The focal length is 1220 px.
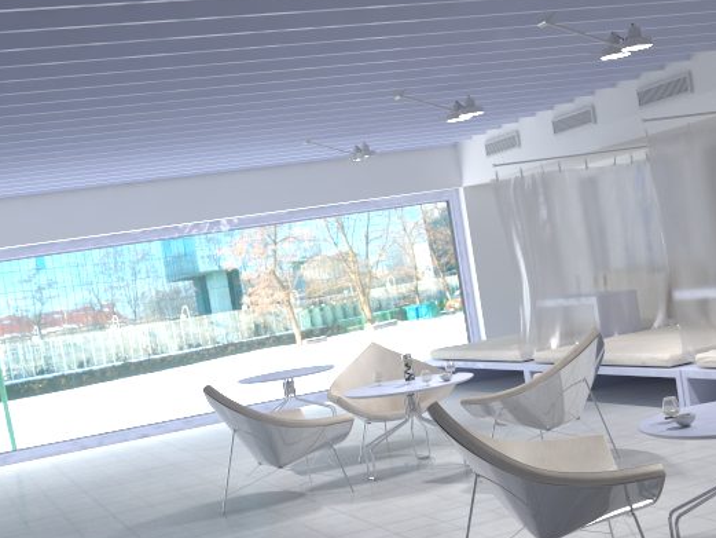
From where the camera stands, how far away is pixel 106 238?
11917mm

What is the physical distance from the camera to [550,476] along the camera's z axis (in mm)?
4080

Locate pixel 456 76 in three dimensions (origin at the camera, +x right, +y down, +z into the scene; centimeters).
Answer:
(69, -132, 846)

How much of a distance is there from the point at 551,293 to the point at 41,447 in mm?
5042

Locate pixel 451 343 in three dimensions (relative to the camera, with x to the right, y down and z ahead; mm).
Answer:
(1149, 912, 14889)

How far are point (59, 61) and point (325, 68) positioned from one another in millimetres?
1983

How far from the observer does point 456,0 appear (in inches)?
227

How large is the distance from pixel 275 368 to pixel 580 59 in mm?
6747

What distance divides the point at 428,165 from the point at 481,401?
20.9 feet

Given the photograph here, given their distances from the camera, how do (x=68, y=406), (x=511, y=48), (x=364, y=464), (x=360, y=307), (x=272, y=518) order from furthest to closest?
(x=360, y=307)
(x=68, y=406)
(x=364, y=464)
(x=511, y=48)
(x=272, y=518)

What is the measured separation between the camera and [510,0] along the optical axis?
6251 millimetres

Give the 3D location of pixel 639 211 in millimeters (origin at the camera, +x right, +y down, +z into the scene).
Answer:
(2456, -503, 10558)

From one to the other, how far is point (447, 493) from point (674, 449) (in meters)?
1.34

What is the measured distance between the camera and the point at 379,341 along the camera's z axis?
47.8ft

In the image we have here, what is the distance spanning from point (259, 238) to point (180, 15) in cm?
887

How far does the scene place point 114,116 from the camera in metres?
7.67

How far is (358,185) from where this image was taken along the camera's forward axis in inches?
499

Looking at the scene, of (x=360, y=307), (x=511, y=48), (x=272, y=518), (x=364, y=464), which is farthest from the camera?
(x=360, y=307)

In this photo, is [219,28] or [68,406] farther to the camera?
[68,406]

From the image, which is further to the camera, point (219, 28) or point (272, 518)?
point (272, 518)

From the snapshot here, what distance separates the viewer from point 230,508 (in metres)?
7.26

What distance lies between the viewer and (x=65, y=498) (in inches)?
344

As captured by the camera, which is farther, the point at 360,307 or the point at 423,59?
the point at 360,307
